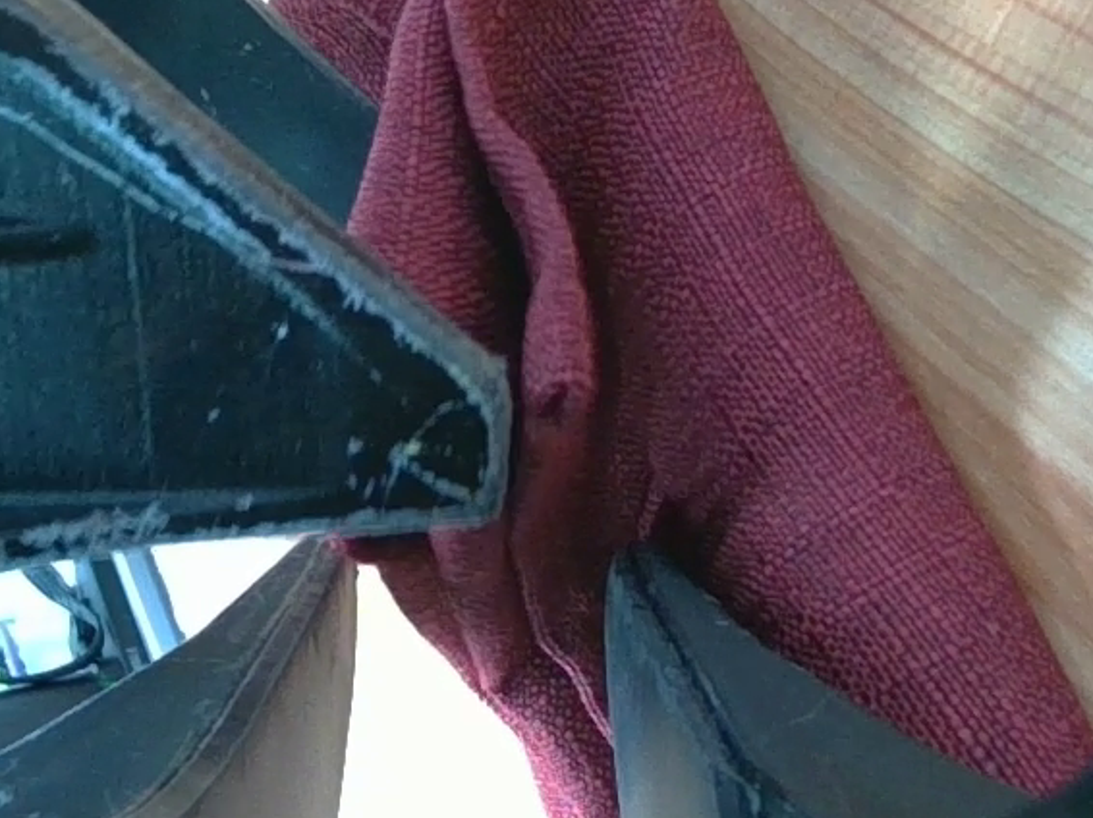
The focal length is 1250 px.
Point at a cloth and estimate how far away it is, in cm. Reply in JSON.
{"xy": [584, 203], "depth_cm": 14.0}
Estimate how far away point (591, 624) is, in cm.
13.9
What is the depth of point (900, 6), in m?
0.124
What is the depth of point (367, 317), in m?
0.088
